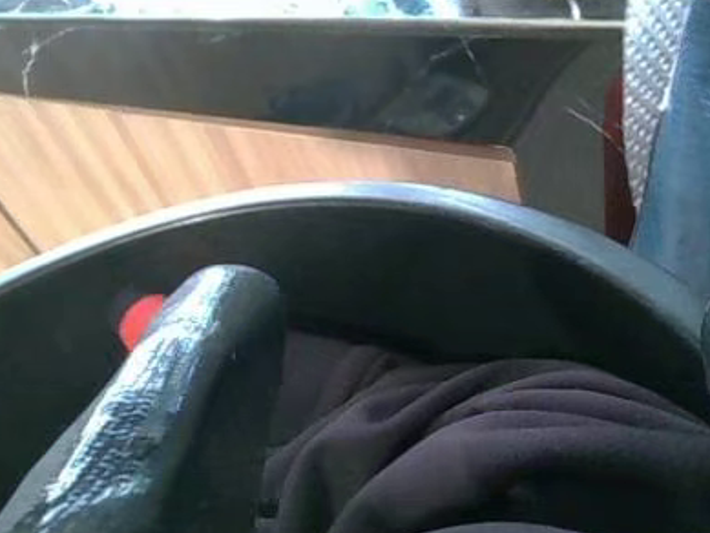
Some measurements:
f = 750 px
Operator: Work out how far the surface at (214, 393) is from the camera's viewpoint.
1: 7.4 centimetres
2: 14.1 centimetres
Robot: 1: 7.4 centimetres
Operator: Which is nearer in depth, the surface at (334, 528) or the surface at (298, 391)?
1: the surface at (298, 391)
2: the surface at (334, 528)
Robot: 2: the surface at (334, 528)
Operator: Is the surface at (398, 194) farther from the camera than the surface at (528, 515), or is it the other way around?
1: the surface at (528, 515)
2: the surface at (398, 194)
Robot: 2: the surface at (398, 194)
Operator: What's the camera's distance to the surface at (424, 528)?
1: 14.5 centimetres
2: 7.2 centimetres
Robot: 1: 14.5 centimetres
